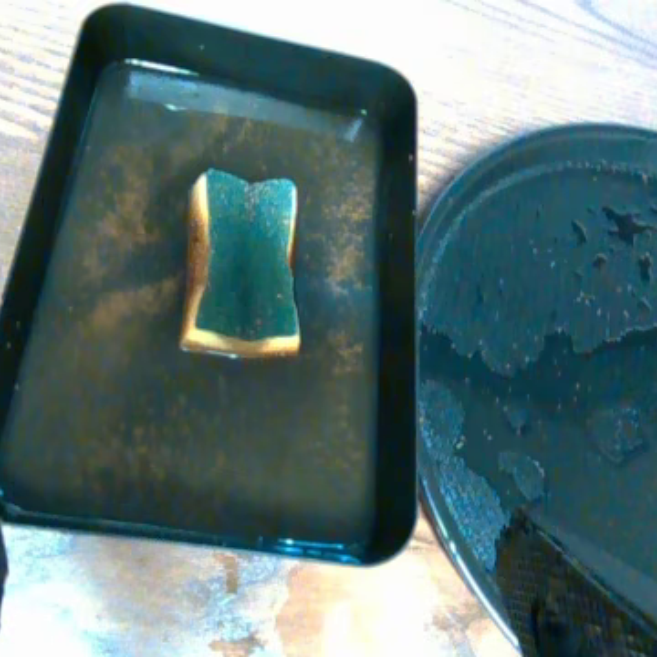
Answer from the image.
Edge to edge, the green sponge @ (241, 216) spans 0.051 metres.
From the viewpoint of this photo, the green sponge @ (241, 216) is 0.293 metres away.
